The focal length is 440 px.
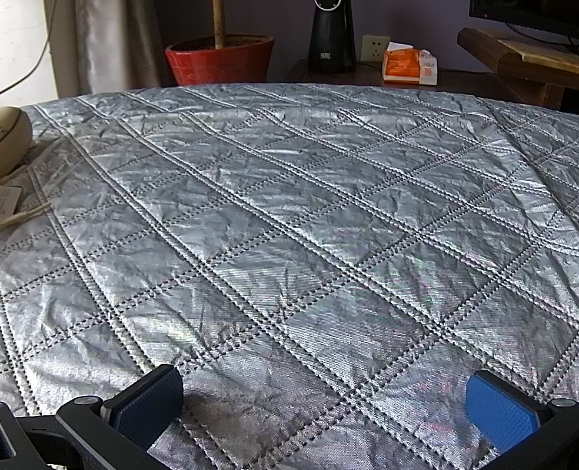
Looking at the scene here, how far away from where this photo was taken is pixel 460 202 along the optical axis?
266 mm

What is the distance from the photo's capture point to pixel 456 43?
1.192 m

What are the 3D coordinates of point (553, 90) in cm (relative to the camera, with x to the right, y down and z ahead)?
(57.9, -34.0, 82.2)

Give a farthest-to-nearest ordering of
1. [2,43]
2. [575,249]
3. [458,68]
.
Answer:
[458,68], [2,43], [575,249]

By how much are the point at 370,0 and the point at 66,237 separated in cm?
122.2

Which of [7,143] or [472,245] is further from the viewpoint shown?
[7,143]

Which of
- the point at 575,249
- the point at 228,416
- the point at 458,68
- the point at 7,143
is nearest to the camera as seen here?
the point at 228,416

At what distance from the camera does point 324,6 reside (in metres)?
1.000

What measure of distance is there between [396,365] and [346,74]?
102.0 centimetres

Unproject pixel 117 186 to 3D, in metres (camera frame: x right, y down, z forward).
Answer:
(-0.123, -0.036, 0.298)

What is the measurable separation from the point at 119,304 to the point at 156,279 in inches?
0.89

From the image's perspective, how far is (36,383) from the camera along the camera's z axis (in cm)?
15.6

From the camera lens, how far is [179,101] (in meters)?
0.454

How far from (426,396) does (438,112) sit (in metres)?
0.321

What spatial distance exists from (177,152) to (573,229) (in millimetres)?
291

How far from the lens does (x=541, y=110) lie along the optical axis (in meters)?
0.435

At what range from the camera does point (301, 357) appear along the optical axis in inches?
6.59

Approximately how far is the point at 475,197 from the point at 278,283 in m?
0.150

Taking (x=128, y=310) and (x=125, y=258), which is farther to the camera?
(x=125, y=258)

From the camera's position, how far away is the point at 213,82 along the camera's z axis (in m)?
0.931

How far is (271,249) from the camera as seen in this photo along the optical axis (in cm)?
22.7

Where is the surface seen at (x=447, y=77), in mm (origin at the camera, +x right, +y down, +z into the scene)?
(414, -431, 1082)

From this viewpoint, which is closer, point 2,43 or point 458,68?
point 2,43
